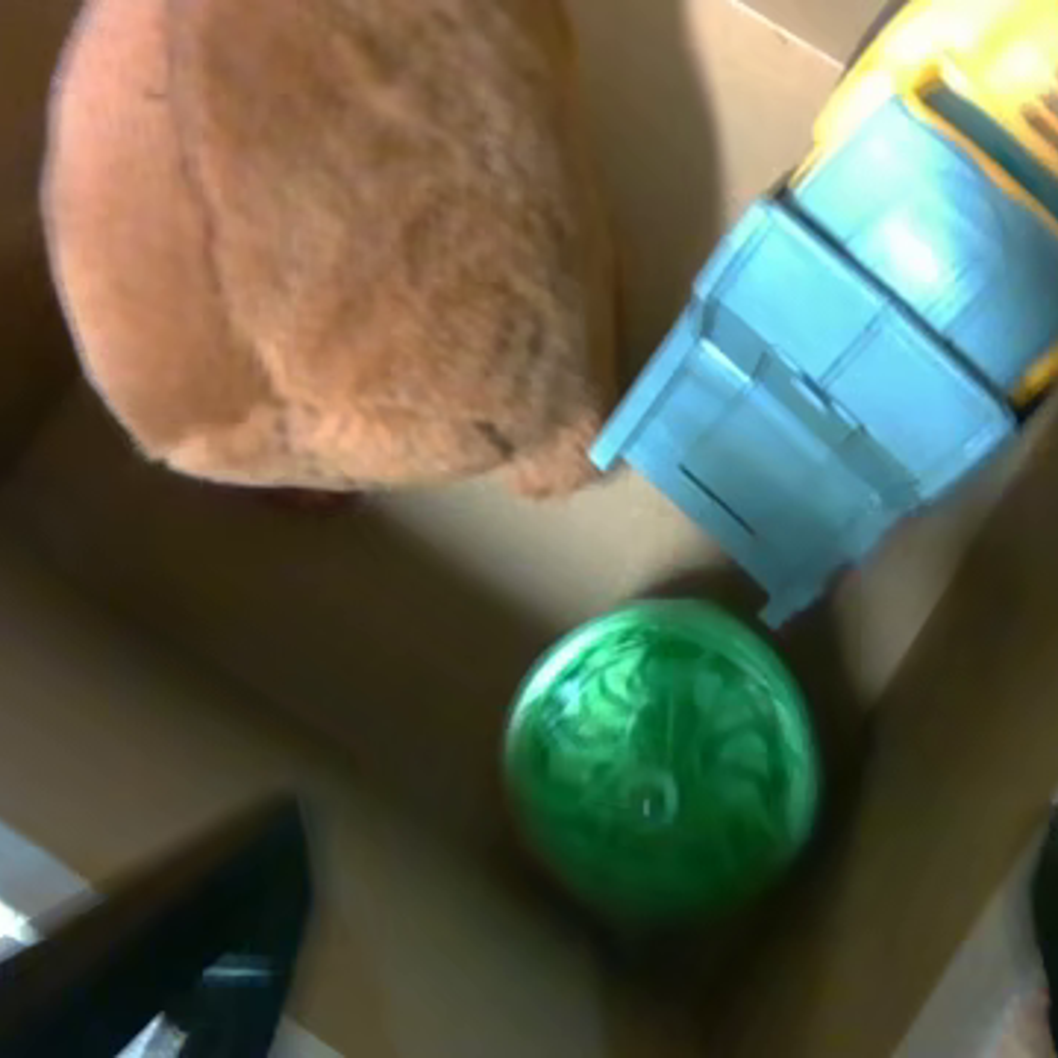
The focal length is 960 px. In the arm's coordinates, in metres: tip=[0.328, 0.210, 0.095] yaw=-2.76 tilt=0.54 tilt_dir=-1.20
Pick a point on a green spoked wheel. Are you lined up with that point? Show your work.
Green spoked wheel: at (662, 780)
Going straight down, the gripper lands at: (663, 781)
Gap right in the image ≈ 0.000 m
Gap up in the image ≈ 0.000 m
Image right, in the arm's axes = (cos(yaw), sin(yaw)) = (cos(-2.76), sin(-2.76)) = (-0.928, -0.372)
Image up, in the arm's axes = (-sin(yaw), cos(yaw)) = (0.372, -0.928)
Move = gap right × image right + gap up × image up = 0.000 × (-0.928, -0.372) + 0.000 × (0.372, -0.928) = (0.000, 0.000) m
Target = tip + move = (0.328, 0.210) + (0.000, 0.000) = (0.328, 0.210) m
Length of the move = √(0.000² + 0.000²) = 0.000 m
Lined up (within 0.02 m)? 0.000 < 0.02, so yes
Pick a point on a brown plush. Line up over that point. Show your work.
Brown plush: at (330, 230)
Going straight down, the gripper lands at: (663, 781)
Gap right in the image ≈ -0.044 m
Gap up in the image ≈ 0.077 m
Image right, in the arm's axes = (cos(yaw), sin(yaw)) = (cos(-2.76), sin(-2.76)) = (-0.928, -0.372)
Image up, in the arm's axes = (-sin(yaw), cos(yaw)) = (0.372, -0.928)
Move = gap right × image right + gap up × image up = -0.044 × (-0.928, -0.372) + 0.077 × (0.372, -0.928) = (0.069, -0.055) m
Target = tip + move = (0.328, 0.210) + (0.069, -0.055) = (0.397, 0.155) m
Length of the move = √(0.069² + (-0.055)²) = 0.088 m
Lined up before the move (within 0.02 m)? 0.088 ≥ 0.02, so no
